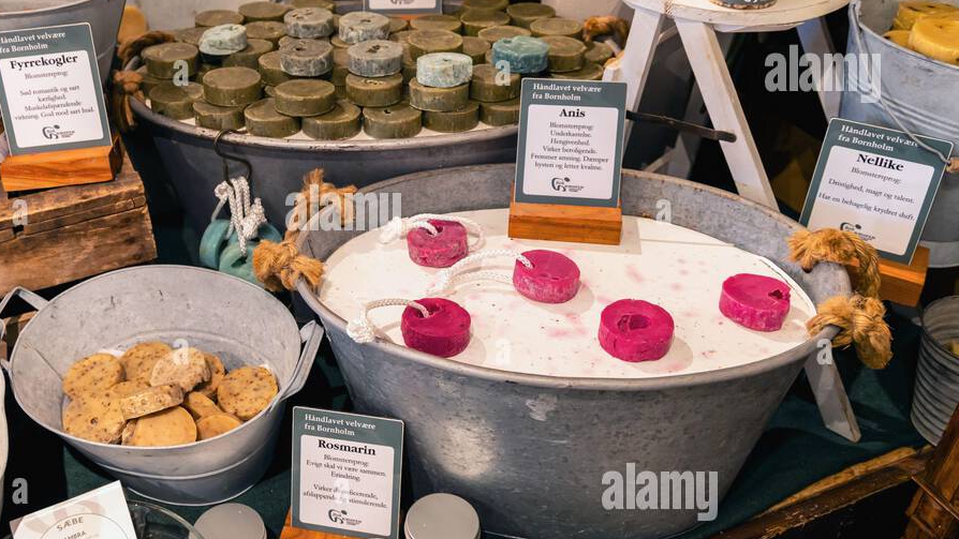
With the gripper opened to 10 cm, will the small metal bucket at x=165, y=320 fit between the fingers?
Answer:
no
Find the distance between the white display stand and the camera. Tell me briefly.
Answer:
Maybe 104.3 cm.
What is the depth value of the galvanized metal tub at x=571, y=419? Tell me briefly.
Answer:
It's roughly 81.5 cm from the lens.
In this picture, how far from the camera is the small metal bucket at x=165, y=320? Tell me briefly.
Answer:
Estimated at 108.2 cm.
